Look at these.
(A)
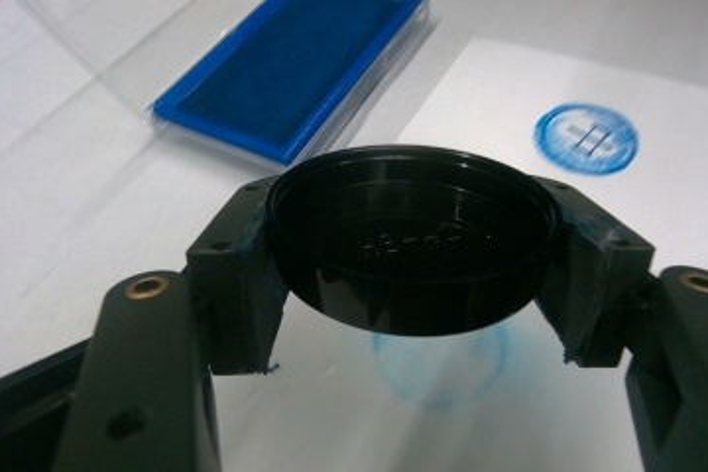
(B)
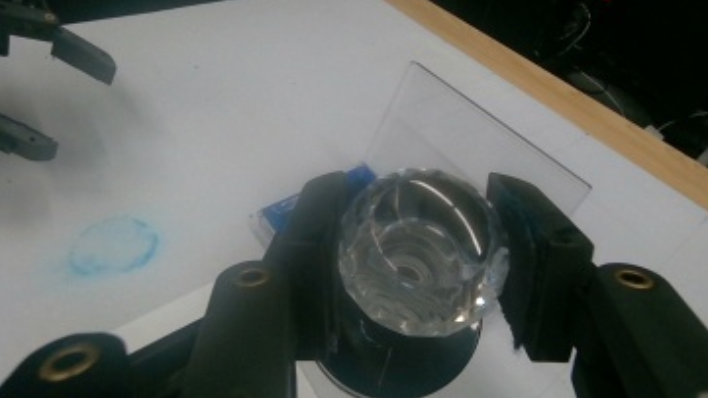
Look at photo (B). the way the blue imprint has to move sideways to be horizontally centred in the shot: right.
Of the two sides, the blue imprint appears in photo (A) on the right.
